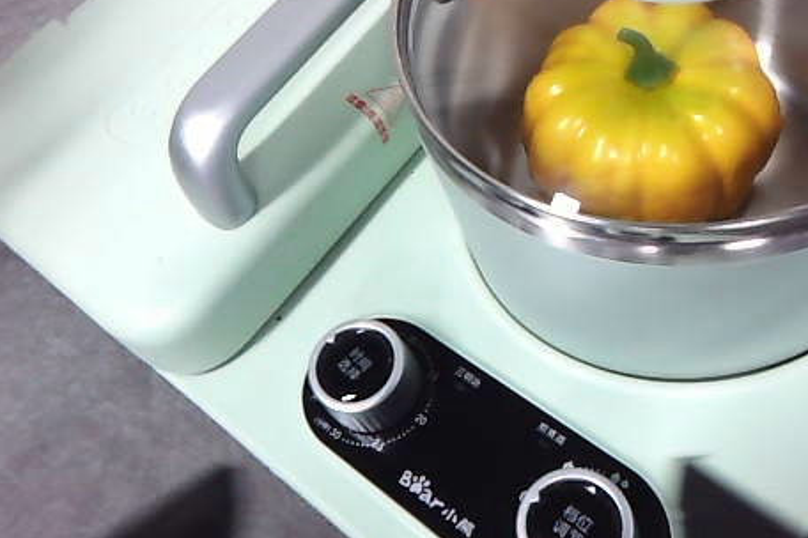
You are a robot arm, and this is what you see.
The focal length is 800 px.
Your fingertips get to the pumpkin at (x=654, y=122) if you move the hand 2.3in right, 1.3in up and 5.4in forward.
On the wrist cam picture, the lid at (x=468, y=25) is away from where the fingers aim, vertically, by 2.4in up.
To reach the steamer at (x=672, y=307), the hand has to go right.
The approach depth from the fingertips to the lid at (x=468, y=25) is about 6.3in.
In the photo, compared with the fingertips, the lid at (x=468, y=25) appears higher.
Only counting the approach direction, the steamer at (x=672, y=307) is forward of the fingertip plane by 3.5in.
